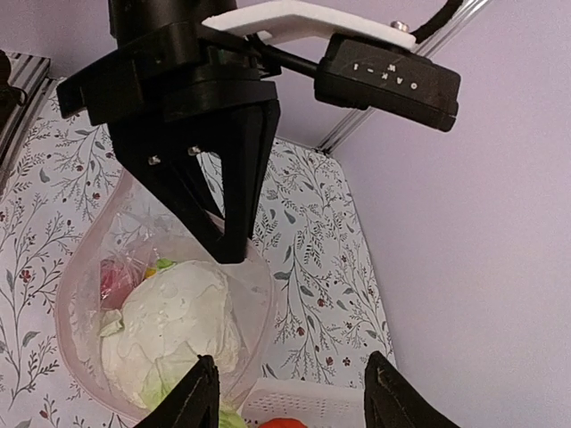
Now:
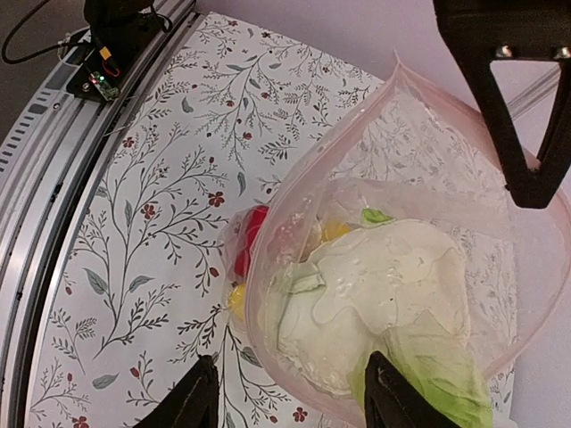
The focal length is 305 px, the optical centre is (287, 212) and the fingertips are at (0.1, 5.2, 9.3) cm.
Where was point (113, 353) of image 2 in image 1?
[23, 401]
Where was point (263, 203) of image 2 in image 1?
[114, 254]
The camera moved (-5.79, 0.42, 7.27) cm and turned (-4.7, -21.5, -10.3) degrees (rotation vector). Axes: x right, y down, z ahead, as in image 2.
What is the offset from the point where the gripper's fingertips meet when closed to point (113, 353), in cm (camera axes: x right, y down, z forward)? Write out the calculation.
Match in image 1: (23, 401)
Lens distortion: too large to triangulate
Depth by eye ≈ 23.8 cm
Right of the camera ≈ -16.7 cm
Down from the camera ≈ 13.6 cm
From the fingertips = (right, down, depth) - fingertips = (-16.7, 13.6, 23.8) - (0.1, 5.2, 9.3) = (-16.8, 8.4, 14.5) cm
Would closing now pinch that exact spot? no
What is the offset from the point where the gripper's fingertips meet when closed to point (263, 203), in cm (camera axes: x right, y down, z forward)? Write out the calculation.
Match in image 1: (114, 254)
Lens distortion: too large to triangulate
Depth by eye ≈ 35.2 cm
Right of the camera = (x - centre x) * depth / focal length = (263 - 287) * 35.2 / 305 = -2.8 cm
Down from the camera = (y - centre y) * depth / focal length = (203 - 212) * 35.2 / 305 = -1.0 cm
From the fingertips = (right, down, depth) - fingertips = (-2.8, -1.0, 35.2) - (0.1, 5.2, 9.3) = (-2.9, -6.2, 25.9) cm
Would closing now pinch that exact spot? no
